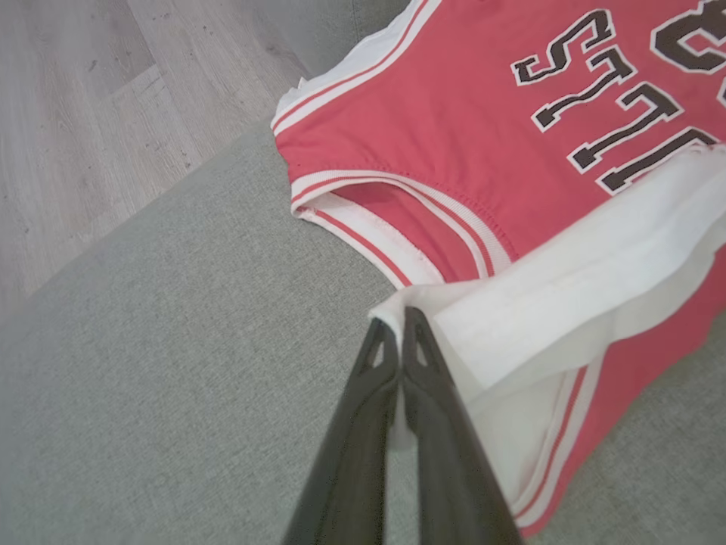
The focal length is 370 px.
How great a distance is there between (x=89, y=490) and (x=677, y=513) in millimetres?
293

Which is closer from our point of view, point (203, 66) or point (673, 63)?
point (673, 63)

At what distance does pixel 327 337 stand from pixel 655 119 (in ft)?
0.651

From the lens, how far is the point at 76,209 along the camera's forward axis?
82.6 cm

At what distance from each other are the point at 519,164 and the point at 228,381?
19.3cm

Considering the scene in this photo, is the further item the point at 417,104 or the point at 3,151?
the point at 3,151

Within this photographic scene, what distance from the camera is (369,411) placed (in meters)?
0.069

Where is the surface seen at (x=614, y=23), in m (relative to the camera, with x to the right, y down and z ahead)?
(0.143, -0.144, 0.198)

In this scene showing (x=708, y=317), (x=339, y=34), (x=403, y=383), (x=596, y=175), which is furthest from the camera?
(x=339, y=34)

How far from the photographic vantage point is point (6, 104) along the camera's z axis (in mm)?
1023

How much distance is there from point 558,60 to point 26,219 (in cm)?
107.7

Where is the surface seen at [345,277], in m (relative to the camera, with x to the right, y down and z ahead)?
(-0.009, 0.003, 0.199)

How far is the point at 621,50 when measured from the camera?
0.191 metres

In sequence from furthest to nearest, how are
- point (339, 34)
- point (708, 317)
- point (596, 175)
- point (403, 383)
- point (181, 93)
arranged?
point (181, 93), point (339, 34), point (596, 175), point (708, 317), point (403, 383)

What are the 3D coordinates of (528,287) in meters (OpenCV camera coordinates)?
(0.048, 0.004, 0.102)

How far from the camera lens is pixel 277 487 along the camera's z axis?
6.88 inches

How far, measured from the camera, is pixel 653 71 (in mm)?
180

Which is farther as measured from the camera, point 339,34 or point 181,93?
point 181,93

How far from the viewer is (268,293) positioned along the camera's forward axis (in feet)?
0.692

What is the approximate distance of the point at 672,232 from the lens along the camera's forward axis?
0.313 ft

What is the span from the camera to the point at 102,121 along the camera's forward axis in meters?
0.894

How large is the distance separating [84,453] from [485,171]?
0.279m

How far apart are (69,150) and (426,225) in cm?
102.3
